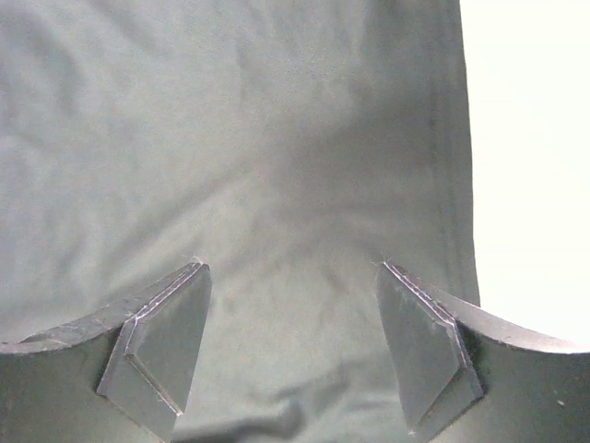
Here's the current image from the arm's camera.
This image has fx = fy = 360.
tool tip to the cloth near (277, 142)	8.4cm.
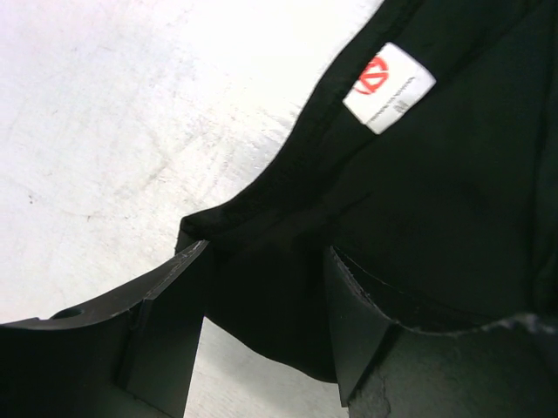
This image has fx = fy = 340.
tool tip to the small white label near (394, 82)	8.8cm.
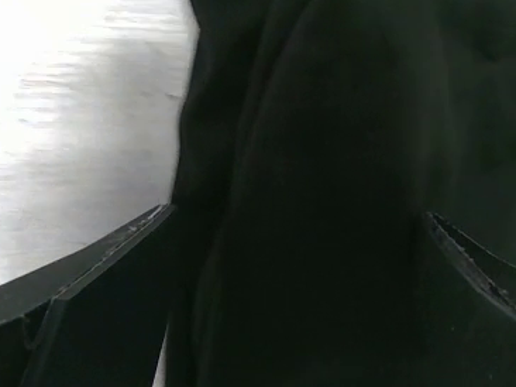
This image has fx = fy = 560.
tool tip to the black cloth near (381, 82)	4.7cm.
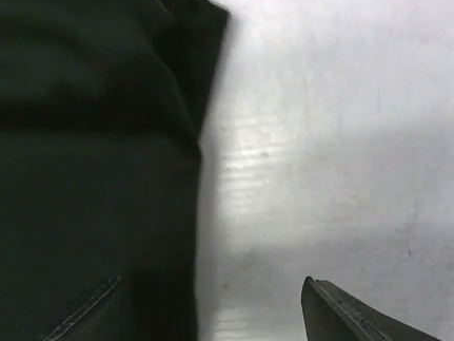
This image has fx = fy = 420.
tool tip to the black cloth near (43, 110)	9.9cm.
